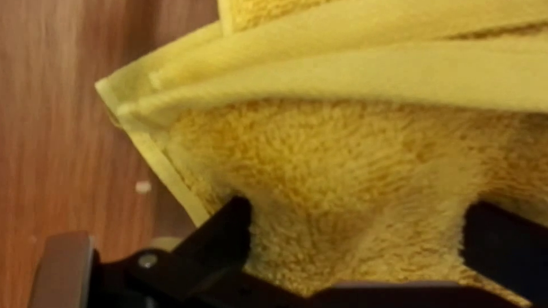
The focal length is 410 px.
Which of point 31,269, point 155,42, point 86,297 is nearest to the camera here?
point 86,297

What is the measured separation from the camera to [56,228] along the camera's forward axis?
5.89 inches

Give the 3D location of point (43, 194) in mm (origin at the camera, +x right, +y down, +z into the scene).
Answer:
(-80, 14, 144)

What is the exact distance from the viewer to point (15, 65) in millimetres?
127

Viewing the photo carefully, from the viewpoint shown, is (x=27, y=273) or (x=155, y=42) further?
(x=27, y=273)

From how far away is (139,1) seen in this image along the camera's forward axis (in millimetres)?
121

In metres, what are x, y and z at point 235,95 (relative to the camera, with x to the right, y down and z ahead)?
(-0.011, -0.017, 0.121)

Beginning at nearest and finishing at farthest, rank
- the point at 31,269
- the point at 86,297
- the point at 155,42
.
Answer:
the point at 86,297 < the point at 155,42 < the point at 31,269

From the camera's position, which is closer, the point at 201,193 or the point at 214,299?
the point at 214,299

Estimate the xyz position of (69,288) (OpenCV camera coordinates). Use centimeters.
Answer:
(-4.5, 3.0, 9.2)

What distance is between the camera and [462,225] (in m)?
0.143

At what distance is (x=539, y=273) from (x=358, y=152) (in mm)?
55

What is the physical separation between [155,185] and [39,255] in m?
0.054

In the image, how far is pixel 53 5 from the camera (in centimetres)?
12.1

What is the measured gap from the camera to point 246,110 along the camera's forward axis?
4.99 inches

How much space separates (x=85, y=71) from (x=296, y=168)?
2.82 inches

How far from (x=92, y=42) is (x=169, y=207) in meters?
0.059

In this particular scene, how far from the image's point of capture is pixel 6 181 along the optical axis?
0.143 meters

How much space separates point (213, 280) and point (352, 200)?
54 millimetres

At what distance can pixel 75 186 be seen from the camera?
0.469ft

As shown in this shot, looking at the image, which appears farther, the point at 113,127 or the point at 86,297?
the point at 113,127

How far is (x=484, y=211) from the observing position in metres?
0.137
